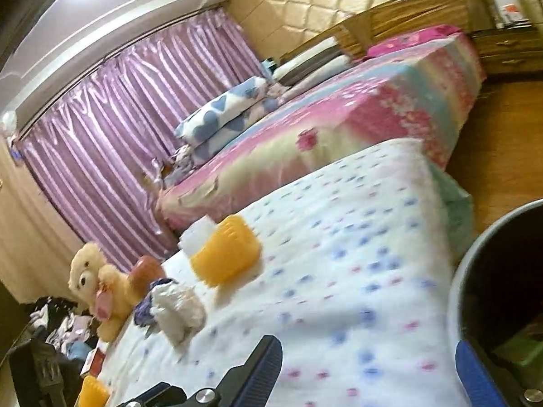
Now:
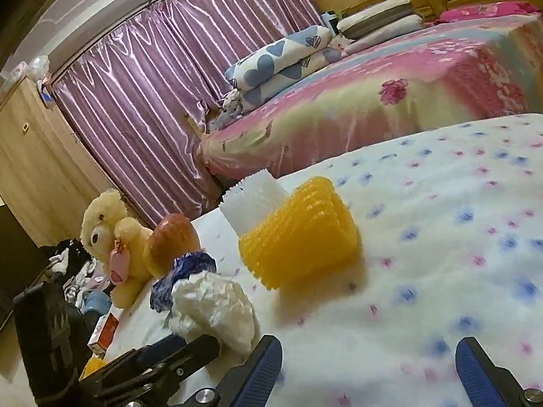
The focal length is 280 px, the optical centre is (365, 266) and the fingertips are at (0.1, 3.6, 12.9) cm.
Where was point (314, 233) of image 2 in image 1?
[229, 249]
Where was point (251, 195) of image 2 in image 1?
[197, 234]
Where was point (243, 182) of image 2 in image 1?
[192, 227]
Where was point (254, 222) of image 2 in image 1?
[198, 249]
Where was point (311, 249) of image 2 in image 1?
[229, 258]
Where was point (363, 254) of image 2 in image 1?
[262, 257]
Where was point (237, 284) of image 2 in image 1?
[192, 288]
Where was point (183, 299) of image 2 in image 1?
[157, 298]
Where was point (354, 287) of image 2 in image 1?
[255, 275]
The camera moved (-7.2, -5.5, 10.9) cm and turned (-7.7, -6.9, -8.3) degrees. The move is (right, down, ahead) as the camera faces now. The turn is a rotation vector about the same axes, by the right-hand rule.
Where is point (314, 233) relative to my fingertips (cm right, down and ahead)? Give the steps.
Same point in image 1: (229, 249)
Lens distortion: too large to triangulate
Estimated depth ≈ 17.1 cm
Right of the camera = (x − centre x) × depth ÷ focal length = (314 − 365) × 17.1 ÷ 280 = -3.1 cm
Down from the camera = (y − centre y) × depth ÷ focal length = (233 − 266) × 17.1 ÷ 280 = -2.0 cm
From the fingertips = (right, down, depth) − fingertips = (-3.1, -2.0, 17.1) − (0.1, 3.6, 12.9) = (-3.2, -5.6, 4.2) cm
Between the fingers? no
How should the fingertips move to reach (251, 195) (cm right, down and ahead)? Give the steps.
Same point in image 1: (197, 234)
Lens distortion: too large to triangulate
Estimated depth ≈ 24.6 cm
Right of the camera ≈ -11.0 cm
Down from the camera ≈ -6.7 cm
From the fingertips = (right, down, depth) − fingertips = (-11.0, -6.7, 24.6) − (0.1, 3.6, 12.9) = (-11.1, -10.3, 11.7) cm
Between the fingers? no
